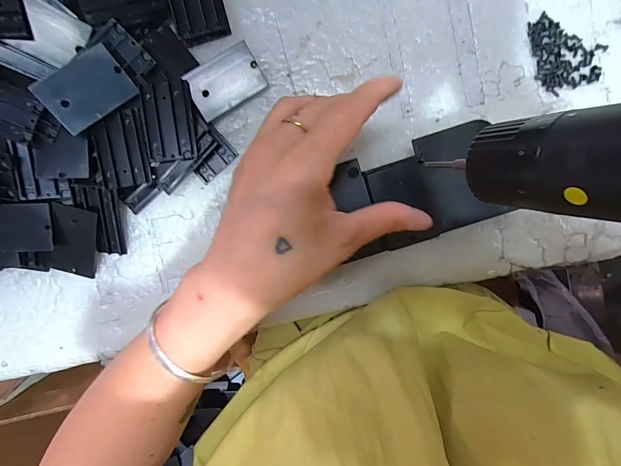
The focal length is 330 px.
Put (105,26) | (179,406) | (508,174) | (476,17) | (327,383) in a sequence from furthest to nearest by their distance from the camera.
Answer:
(476,17) > (105,26) > (179,406) > (327,383) > (508,174)

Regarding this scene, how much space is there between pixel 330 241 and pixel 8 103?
23.9cm

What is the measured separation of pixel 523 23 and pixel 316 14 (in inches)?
6.10

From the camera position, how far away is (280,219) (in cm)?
15.6

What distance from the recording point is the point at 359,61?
25.6cm

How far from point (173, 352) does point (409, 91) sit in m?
0.242

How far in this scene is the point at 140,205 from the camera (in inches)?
10.32

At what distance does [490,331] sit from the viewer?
239mm

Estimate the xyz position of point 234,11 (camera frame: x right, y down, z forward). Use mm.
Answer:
(-58, -168, 255)

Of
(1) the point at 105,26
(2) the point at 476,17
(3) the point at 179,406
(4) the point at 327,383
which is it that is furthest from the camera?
(2) the point at 476,17

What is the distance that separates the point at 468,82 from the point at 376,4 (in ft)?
0.302

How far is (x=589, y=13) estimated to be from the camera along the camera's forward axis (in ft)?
0.812

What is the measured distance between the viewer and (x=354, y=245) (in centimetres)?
18.2

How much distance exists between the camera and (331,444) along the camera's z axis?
0.468 feet

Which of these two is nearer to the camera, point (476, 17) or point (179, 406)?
point (179, 406)

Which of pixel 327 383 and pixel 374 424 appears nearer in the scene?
pixel 374 424

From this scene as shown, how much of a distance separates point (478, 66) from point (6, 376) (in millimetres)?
460

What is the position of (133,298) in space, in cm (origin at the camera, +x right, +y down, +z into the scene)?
(-14.4, 5.3, 27.2)

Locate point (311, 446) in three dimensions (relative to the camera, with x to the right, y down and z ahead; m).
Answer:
(0.001, 0.093, 0.145)

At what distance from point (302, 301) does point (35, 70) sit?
0.246m

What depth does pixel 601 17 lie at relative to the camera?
24.8cm

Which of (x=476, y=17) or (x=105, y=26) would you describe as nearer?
(x=105, y=26)

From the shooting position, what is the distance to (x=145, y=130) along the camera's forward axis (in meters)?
0.243
